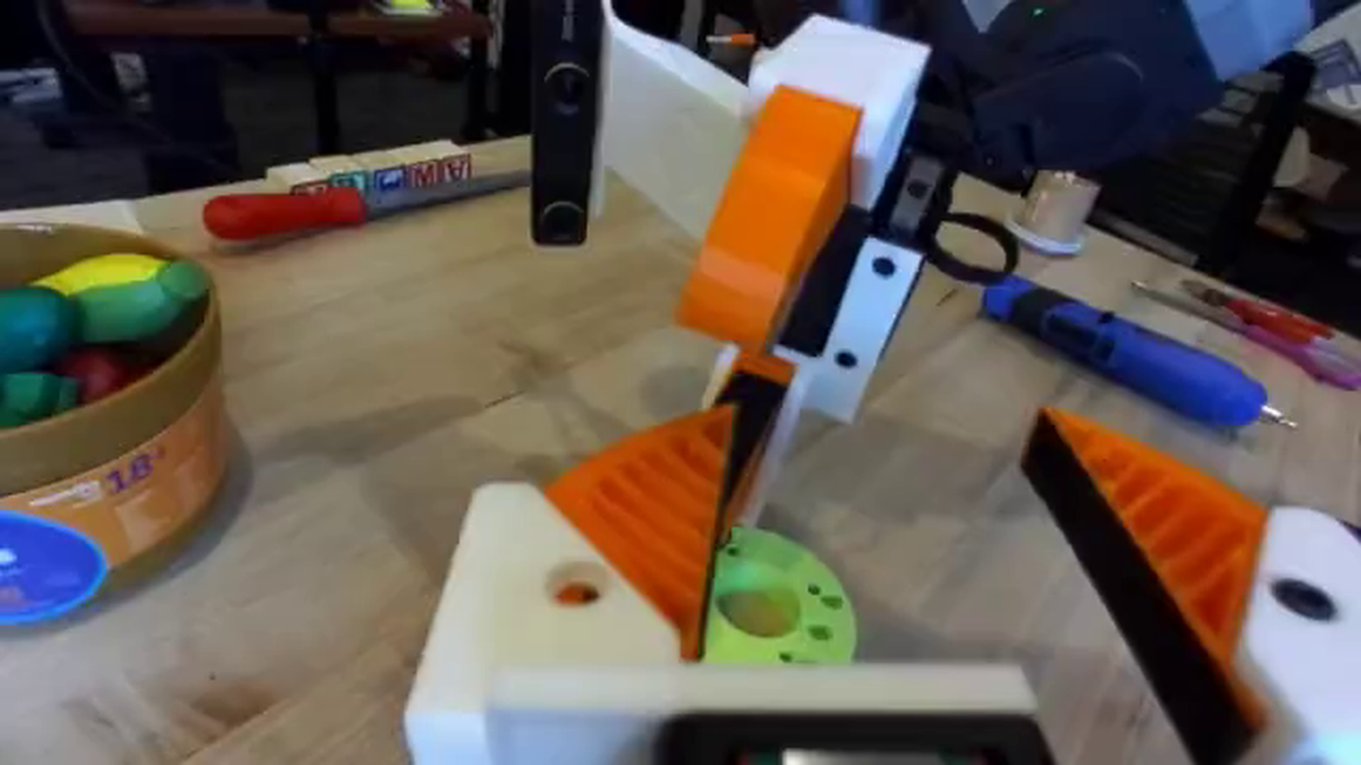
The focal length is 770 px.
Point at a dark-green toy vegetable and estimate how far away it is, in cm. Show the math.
Location: (32, 334)
Edges: (38, 287), (38, 366)
Span in pixels = 366 - 287 = 79 px
Actual span ≈ 2.8 cm
Distance from the camera = focal length * actual span / span in pixels = 770 * 2.8 / 79 = 27.3 cm
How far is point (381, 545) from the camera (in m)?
0.344
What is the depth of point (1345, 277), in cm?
166.7
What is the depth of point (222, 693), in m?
0.278
